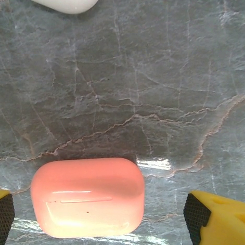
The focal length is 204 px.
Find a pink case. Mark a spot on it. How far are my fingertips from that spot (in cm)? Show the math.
Where the fingertips would meet: pixel (99, 199), depth ~ 9.3 cm
Pink case: pixel (87, 196), depth ~ 10.1 cm
Forward = object depth - fingertip depth = 10.1 - 9.3 = 0.8 cm
Right of the fingertips ~ -0.6 cm
Down from the fingertips ~ 0.2 cm
Distance = sqrt(forward**2 + right**2 + down**2) = sqrt(0.8**2 + (-0.6)**2 + 0.2**2) = 1.0 cm
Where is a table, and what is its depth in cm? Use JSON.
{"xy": [148, 93], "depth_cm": 10.5}
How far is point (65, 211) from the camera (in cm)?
10.2
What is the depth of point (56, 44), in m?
0.098
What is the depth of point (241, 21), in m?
0.094
